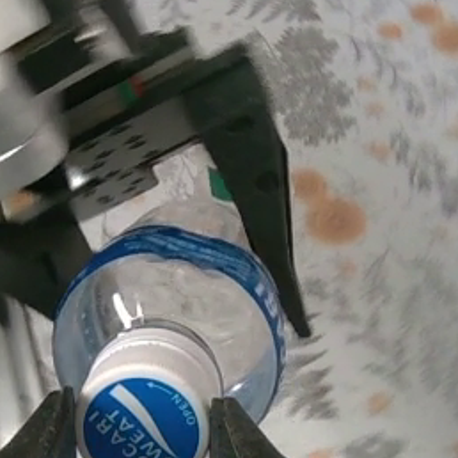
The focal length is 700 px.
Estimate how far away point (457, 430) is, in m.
0.47
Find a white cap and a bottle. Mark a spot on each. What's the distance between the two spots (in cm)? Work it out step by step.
White cap: pixel (150, 387), depth ~ 13.9 cm
Bottle: pixel (142, 313), depth ~ 17.9 cm
Difference in the image plane ~ 1.5 cm
Depth difference = 17.9 - 13.9 = 4.0 cm
Distance = sqrt(difference in the image plane**2 + depth difference**2) = sqrt(1.5**2 + 4.0**2) = 4.3 cm
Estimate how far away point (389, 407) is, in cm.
47.9
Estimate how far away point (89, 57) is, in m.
0.14
